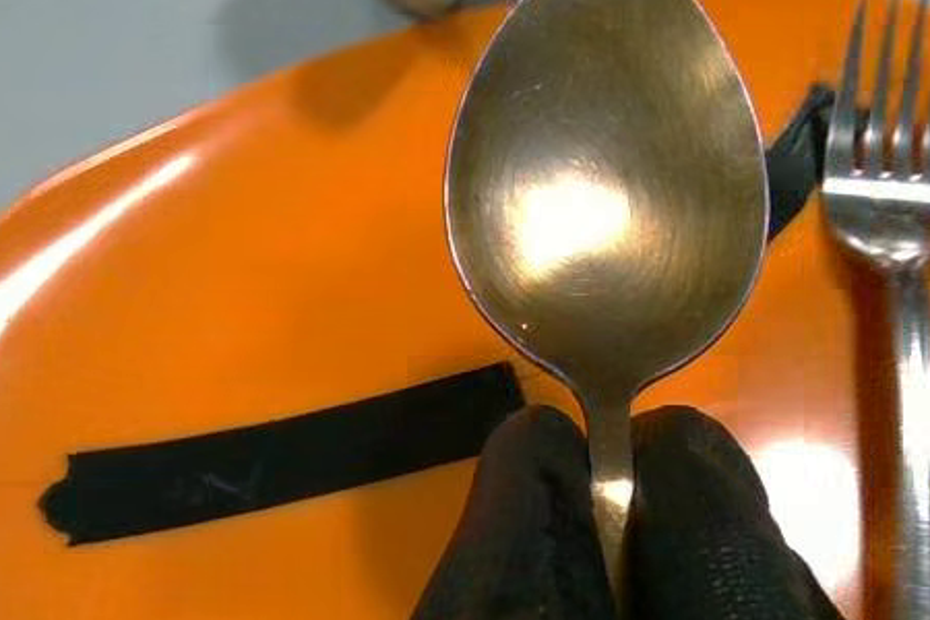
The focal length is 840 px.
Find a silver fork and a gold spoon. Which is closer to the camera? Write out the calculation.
Silver fork: pixel (895, 244), depth ~ 14.6 cm
Gold spoon: pixel (606, 164), depth ~ 11.0 cm
Depths: 11.0 < 14.6
Answer: gold spoon
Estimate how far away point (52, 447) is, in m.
0.149
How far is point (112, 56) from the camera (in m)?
0.191
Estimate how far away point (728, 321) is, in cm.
10.9
